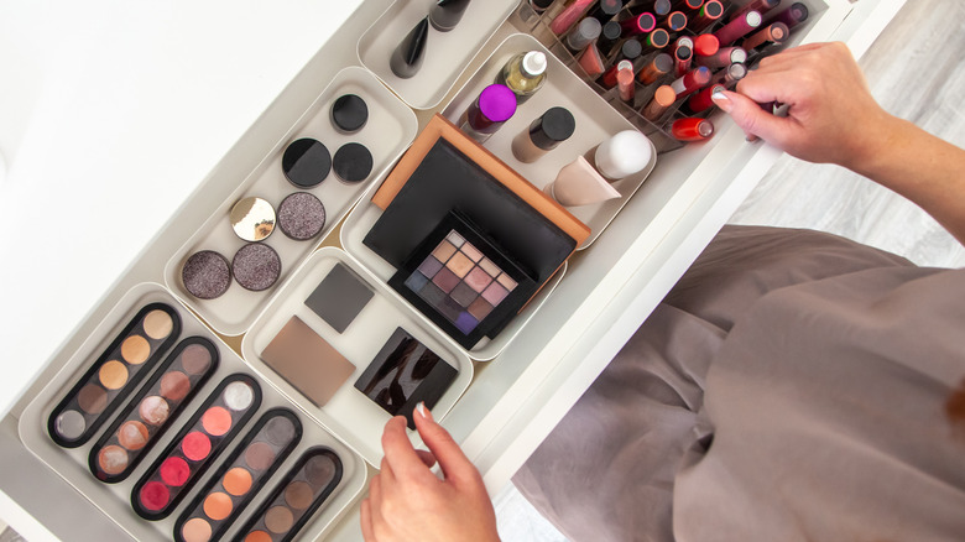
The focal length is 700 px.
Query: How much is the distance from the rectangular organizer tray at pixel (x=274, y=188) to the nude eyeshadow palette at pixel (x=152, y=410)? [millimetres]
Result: I get 200 millimetres.
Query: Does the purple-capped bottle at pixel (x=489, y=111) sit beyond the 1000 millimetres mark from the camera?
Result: No
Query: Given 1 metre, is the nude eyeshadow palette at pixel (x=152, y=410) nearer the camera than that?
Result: Yes
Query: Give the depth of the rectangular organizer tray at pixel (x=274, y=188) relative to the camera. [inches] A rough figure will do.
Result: 23 inches, roughly.
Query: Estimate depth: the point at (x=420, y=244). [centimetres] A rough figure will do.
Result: Maybe 55 centimetres.
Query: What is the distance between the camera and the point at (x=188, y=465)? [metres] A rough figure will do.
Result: That's 0.56 metres.
